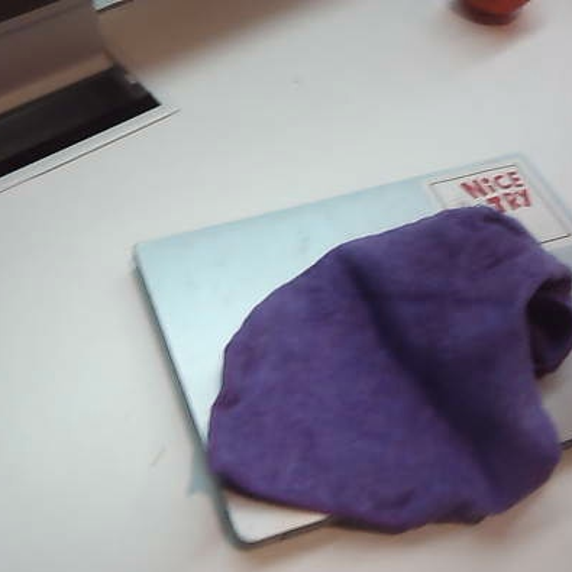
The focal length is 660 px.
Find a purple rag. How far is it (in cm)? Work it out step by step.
Pixel: (378, 404)
Edge pixels: (371, 527), (417, 222)
Size in the image = √((417 - 371)² + (527 - 222)²) = 308 px
Actual size ≈ 19.4 cm
Distance from the camera = focal length · actual size / size in the image = 660 · 19.4 / 308 = 41.6 cm
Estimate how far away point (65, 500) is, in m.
0.40
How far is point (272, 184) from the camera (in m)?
0.53
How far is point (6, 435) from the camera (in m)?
0.42
